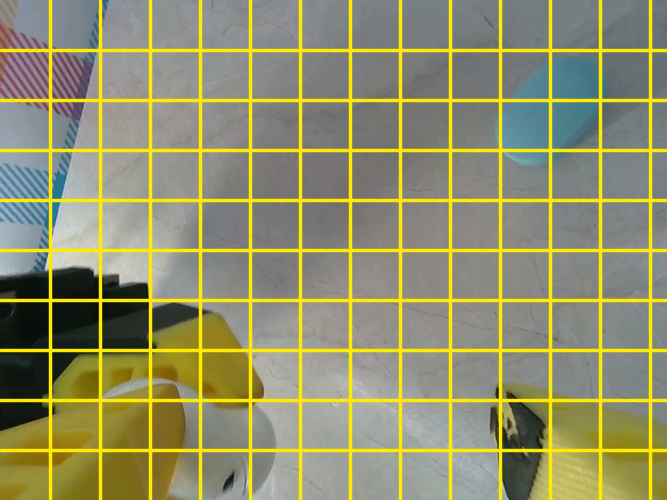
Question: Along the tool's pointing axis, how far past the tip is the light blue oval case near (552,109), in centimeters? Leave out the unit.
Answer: 16.0

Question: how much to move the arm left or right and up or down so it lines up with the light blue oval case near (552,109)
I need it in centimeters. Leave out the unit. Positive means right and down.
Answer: (11.7, -4.5)

